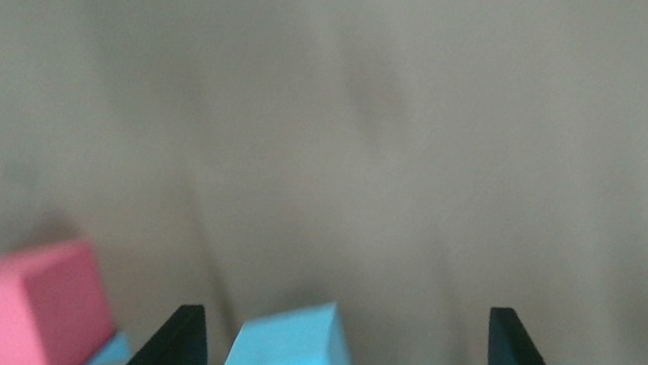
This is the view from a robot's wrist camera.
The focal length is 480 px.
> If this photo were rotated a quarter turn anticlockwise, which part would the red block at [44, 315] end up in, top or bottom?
bottom
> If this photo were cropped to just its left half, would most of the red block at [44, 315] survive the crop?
yes
